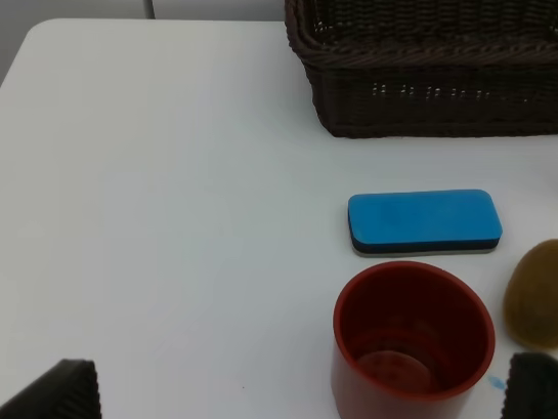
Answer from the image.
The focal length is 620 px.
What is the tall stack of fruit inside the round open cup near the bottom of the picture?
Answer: There is no stack of fruit in the cup, which looks empty.
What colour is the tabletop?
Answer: The tabletop is white.
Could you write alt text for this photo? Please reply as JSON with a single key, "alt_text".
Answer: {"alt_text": "A white table seen from above, with a dark woven basket, a blue and black rectangular object, a red cup and a brown rounded object, and dark gripper tips at the lower edges."}
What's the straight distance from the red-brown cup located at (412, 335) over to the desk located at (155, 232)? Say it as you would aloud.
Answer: twenty-one centimetres
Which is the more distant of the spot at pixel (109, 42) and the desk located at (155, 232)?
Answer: the spot at pixel (109, 42)
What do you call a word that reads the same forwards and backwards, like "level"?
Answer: A word that reads the same in both directions is called a palindrome.
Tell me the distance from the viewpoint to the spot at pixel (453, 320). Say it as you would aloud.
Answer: thirty-seven centimetres
